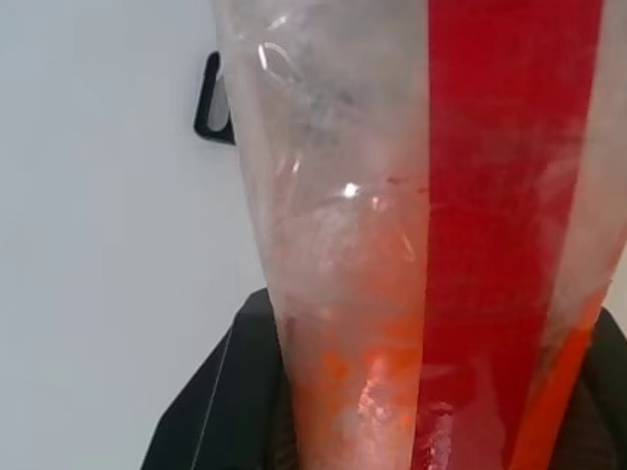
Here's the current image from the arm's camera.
[INFO] the point at 150,256 observed depth: 49.9 centimetres
[INFO] the point at 506,330 observed depth: 6.0 centimetres
[INFO] the drink at pixel 404,433 observed depth: 6.6 centimetres
